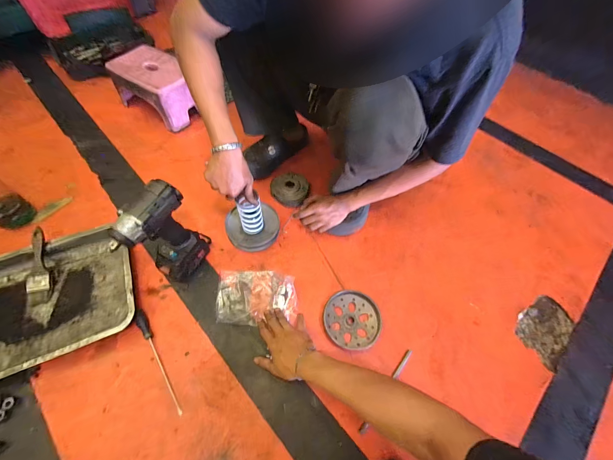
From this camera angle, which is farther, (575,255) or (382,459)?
(575,255)

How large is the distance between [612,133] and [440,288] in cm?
113.1

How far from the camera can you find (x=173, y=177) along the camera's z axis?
2.689 feet

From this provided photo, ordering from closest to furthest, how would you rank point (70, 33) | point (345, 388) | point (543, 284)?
1. point (345, 388)
2. point (543, 284)
3. point (70, 33)

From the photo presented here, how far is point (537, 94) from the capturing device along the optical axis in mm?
1203

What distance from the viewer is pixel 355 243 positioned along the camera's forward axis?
0.735 meters

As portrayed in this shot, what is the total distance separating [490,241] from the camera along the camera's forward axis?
0.789 meters

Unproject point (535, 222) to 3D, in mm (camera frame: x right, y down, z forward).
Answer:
(720, -23, 830)

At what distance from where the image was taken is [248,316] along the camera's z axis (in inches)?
24.62

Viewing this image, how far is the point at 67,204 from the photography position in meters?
0.750

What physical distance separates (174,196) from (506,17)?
0.575m

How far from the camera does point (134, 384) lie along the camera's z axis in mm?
557

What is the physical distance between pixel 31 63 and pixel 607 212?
2.262m

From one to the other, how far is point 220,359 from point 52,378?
342 mm

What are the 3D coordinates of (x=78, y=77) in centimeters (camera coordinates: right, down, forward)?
(-95.4, -63.9, 110.8)

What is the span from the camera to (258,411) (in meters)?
0.540

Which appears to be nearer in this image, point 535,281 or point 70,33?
point 535,281

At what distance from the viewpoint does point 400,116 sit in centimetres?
37.6

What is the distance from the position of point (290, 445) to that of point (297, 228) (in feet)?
1.611

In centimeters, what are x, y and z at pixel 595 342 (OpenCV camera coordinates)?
(70.6, 27.4, 64.6)

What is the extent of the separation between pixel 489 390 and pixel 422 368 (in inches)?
5.63

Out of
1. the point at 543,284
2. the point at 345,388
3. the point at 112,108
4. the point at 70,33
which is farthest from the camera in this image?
the point at 70,33

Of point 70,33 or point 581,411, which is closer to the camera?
point 581,411
